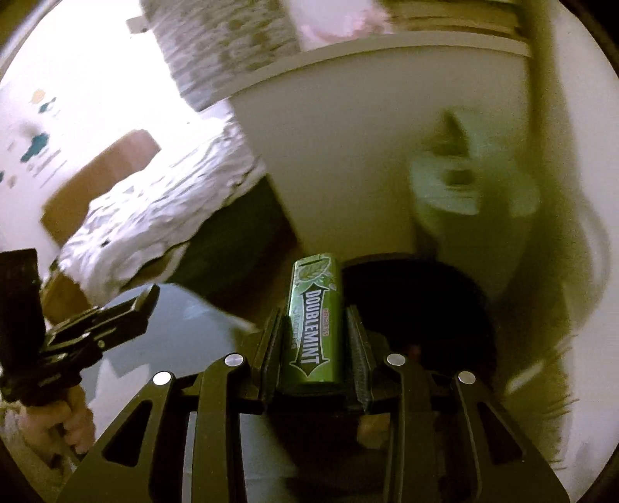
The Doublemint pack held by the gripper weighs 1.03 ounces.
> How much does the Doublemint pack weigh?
1.03 ounces
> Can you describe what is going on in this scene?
A black gripper is holding a green Doublemint pack upright in front of a dark, round opening. A pale green container with a handle stands behind it, and a bed with rumpled covers is in the background. At the left edge, a hand is holding another black gripper.
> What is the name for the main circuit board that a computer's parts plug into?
The motherboard
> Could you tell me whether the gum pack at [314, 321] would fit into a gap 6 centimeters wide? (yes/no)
yes
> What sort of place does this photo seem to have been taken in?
It looks like a bedroom, with an unmade bed in the background.
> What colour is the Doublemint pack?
The Doublemint pack is green.
